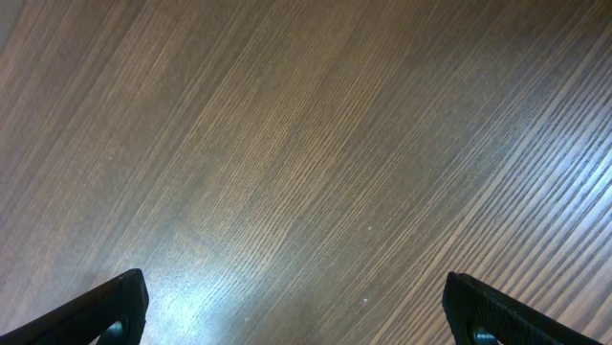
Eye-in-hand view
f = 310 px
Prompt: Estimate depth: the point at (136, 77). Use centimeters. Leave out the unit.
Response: 32.5

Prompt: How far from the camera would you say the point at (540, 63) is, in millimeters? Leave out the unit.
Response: 257

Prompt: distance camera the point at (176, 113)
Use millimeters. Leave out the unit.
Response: 317

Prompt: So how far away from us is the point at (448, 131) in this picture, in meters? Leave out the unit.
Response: 0.271

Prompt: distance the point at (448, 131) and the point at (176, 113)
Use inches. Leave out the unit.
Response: 10.3

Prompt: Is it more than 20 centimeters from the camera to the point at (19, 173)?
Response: yes

